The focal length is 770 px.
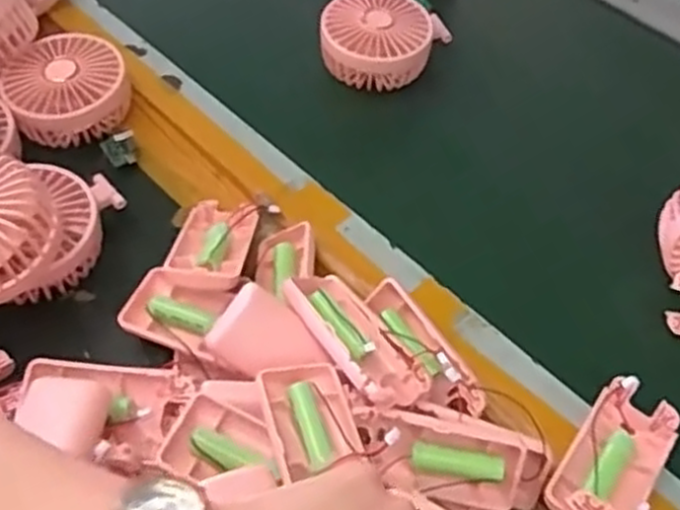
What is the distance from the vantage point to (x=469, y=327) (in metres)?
0.485

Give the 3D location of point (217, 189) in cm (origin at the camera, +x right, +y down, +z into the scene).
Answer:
(-8.8, -4.7, 55.3)

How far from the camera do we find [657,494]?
0.426 meters

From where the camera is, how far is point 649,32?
66.7 cm

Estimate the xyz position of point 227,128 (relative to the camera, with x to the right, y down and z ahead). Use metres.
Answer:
(-0.086, -0.097, 0.584)

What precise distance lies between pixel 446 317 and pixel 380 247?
6.7cm

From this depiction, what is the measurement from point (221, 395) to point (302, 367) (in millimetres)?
46

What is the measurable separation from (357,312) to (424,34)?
0.816 ft

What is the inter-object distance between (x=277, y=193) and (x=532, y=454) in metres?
0.244

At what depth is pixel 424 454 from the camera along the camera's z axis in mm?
418

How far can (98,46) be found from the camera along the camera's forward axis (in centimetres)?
56.6

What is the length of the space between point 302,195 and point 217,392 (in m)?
0.170

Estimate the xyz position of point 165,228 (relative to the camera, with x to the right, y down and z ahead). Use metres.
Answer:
(-0.121, -0.019, 0.535)

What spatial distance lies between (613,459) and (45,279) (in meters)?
0.342

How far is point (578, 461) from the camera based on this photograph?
42.9cm

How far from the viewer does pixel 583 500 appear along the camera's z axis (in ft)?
1.291

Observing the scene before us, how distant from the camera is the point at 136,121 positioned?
58.5cm

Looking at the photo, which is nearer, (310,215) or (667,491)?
(667,491)

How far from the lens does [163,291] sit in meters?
0.476
